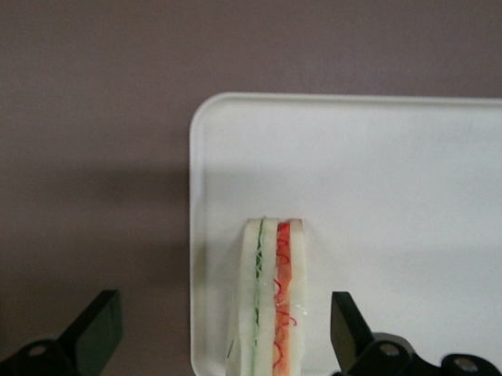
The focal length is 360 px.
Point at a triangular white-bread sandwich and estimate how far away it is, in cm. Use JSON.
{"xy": [266, 338], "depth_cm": 24.0}
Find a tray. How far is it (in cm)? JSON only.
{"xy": [417, 194], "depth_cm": 30.4}
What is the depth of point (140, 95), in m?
0.301
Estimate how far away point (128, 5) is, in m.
0.292
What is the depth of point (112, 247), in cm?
31.9
